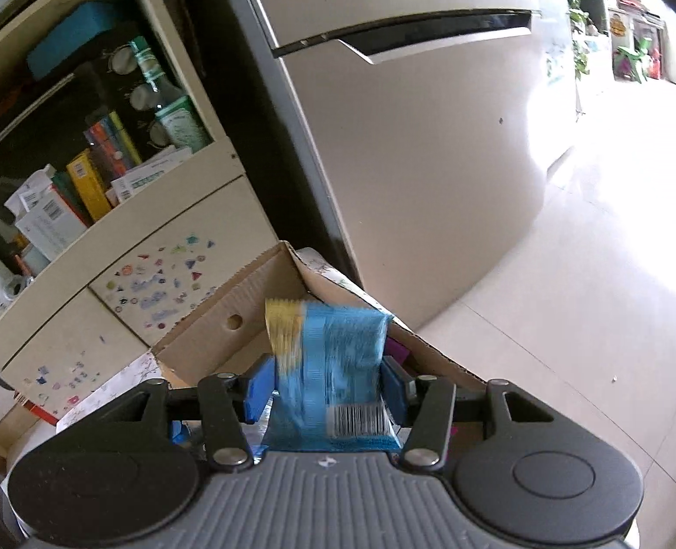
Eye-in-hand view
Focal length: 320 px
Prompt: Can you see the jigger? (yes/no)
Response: no

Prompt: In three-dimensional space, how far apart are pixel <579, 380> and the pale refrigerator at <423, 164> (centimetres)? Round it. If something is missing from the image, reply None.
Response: 50 centimetres

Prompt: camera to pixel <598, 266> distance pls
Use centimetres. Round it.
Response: 63 centimetres

